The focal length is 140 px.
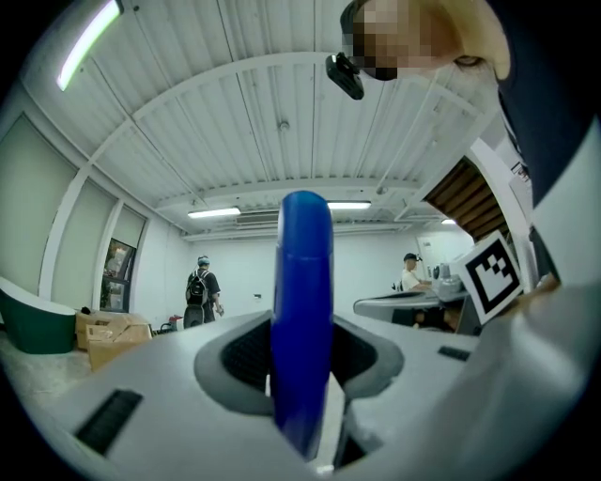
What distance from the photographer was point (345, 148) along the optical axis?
1658 mm

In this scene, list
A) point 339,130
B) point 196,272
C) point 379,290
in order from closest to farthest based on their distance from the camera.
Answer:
point 339,130 < point 196,272 < point 379,290

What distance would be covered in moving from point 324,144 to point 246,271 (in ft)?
10.026

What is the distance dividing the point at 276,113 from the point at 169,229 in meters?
3.540

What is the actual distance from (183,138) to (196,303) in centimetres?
220.4

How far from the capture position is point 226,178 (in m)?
2.019

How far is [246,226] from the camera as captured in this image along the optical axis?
314.9cm

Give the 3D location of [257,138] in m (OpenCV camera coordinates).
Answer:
(-0.504, -1.264, 1.461)

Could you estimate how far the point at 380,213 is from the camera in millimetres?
3242

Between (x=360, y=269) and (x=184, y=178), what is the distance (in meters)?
4.012

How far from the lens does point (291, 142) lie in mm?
1557

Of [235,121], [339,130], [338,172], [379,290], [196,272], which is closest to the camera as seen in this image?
[235,121]

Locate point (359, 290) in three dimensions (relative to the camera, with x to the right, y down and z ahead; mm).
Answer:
(1391, 1124, 3069)

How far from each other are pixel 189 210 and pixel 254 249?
180.0 cm

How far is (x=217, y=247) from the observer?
351.1cm

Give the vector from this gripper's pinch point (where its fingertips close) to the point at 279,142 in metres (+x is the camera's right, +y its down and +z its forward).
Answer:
(-0.256, -1.299, 1.429)

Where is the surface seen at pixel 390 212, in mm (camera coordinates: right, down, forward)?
(2291, -754, 3191)

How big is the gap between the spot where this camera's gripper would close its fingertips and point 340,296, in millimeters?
3298

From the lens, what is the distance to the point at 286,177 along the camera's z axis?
84.02 inches

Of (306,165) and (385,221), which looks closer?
(306,165)

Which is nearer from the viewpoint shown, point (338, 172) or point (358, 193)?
point (338, 172)

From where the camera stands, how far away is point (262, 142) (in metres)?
1.521

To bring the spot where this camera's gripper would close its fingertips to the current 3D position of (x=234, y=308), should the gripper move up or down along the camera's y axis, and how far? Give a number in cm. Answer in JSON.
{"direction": "down", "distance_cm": 150.1}

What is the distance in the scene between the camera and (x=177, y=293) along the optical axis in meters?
2.822

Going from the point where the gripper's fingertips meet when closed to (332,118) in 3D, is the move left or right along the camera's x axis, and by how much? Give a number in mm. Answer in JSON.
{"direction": "right", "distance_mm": 368}

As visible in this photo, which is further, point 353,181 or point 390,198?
point 390,198

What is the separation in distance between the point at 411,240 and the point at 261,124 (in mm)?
4394
